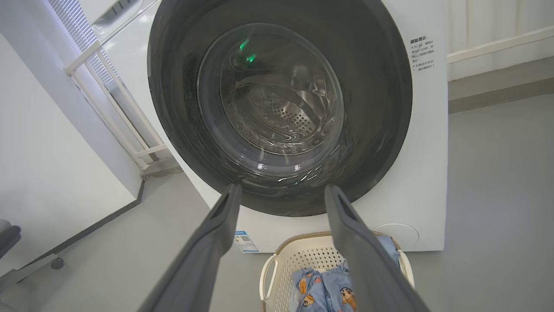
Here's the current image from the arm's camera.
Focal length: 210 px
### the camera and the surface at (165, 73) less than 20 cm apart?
nope

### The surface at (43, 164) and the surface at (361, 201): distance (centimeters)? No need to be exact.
A straight line from the surface at (43, 164) to the surface at (361, 201) would be 164 cm long.

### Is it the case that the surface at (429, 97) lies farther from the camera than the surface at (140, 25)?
nope

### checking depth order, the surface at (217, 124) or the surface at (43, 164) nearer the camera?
Measured from the camera, the closer of the surface at (217, 124) and the surface at (43, 164) is the surface at (217, 124).

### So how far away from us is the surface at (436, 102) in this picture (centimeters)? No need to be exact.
The camera sees the surface at (436, 102) at a depth of 31 cm.

